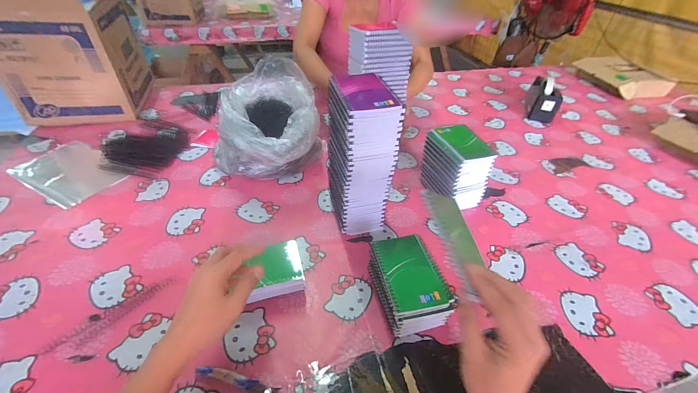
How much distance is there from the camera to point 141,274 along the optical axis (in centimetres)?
54.0

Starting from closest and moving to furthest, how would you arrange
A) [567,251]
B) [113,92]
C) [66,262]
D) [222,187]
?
[66,262] → [567,251] → [222,187] → [113,92]

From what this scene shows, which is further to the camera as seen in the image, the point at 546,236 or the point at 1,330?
the point at 546,236

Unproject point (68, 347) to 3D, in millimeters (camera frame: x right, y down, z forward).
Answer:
(-417, 224, 440)

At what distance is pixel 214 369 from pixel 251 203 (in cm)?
35.7

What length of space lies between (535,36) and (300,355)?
2489 millimetres

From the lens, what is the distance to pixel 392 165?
1.725 feet

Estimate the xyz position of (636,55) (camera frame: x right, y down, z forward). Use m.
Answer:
(1.692, -0.827, 1.746)

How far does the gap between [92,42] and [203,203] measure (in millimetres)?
571

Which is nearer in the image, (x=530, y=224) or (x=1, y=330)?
(x=1, y=330)

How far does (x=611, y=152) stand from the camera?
90.3cm

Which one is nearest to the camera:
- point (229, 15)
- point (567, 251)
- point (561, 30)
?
point (567, 251)

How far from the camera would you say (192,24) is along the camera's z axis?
1.961 m

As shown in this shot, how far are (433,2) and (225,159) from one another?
92.24 inches

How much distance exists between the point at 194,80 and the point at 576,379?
103.40 inches

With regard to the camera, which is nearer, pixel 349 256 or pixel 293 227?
pixel 349 256

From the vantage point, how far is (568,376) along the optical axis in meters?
0.454

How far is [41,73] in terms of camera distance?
2.722 ft

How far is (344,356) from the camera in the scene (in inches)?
17.46

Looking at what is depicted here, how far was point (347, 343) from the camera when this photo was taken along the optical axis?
0.458 metres

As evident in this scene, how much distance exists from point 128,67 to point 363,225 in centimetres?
93.3

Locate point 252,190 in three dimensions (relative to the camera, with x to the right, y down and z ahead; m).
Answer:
(-0.235, -0.015, 0.722)

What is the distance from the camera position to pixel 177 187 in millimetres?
717
